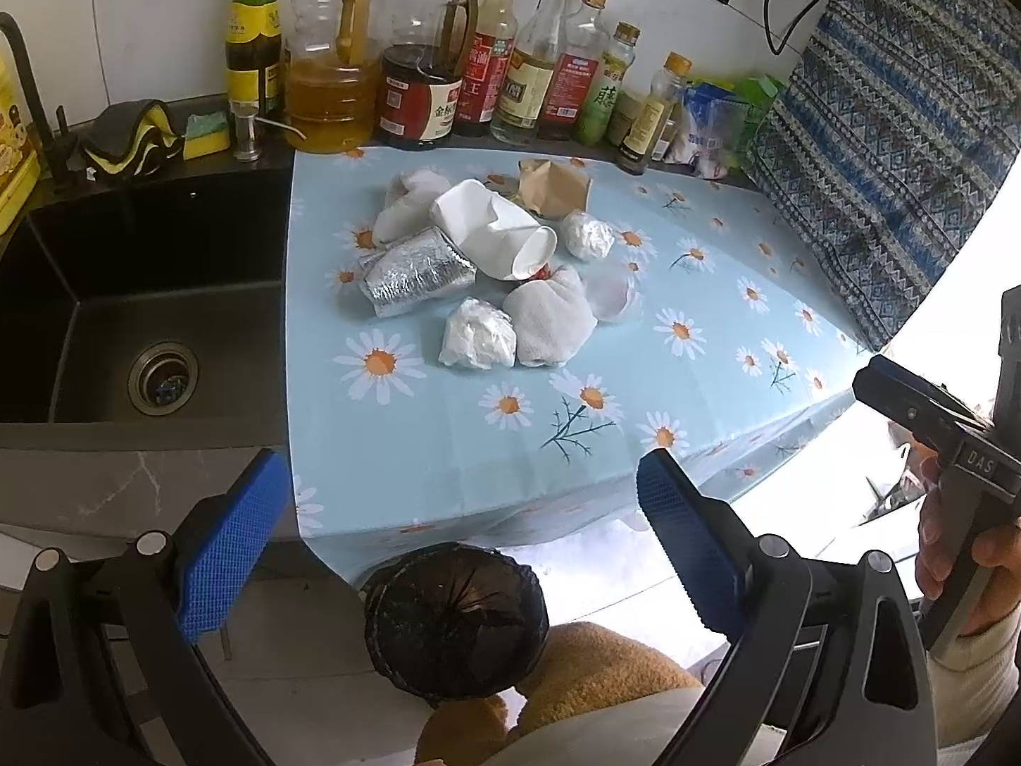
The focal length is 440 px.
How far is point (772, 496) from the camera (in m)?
1.268
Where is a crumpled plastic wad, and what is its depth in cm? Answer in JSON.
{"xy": [475, 334], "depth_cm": 32.0}
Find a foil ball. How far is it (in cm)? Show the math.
Pixel: (587, 235)
Endpoints: (560, 224), (610, 250)
Size in pixels = sqrt((610 - 560)^2 + (250 - 224)^2) = 56 px
Physical size ≈ 5.8 cm
Depth = focal length * physical size / size in pixels = 440 * 5.8 / 56 = 45.6 cm
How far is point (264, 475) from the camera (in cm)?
9.6
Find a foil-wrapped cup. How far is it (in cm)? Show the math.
Pixel: (412, 278)
Endpoints: (369, 299), (459, 252)
Size in pixels = sqrt((459 - 369)^2 + (299 - 252)^2) = 102 px
Physical size ≈ 7.6 cm
Depth = focal length * physical size / size in pixels = 440 * 7.6 / 102 = 32.8 cm
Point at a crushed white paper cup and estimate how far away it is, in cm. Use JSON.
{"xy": [495, 235], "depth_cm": 33.0}
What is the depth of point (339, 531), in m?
0.252
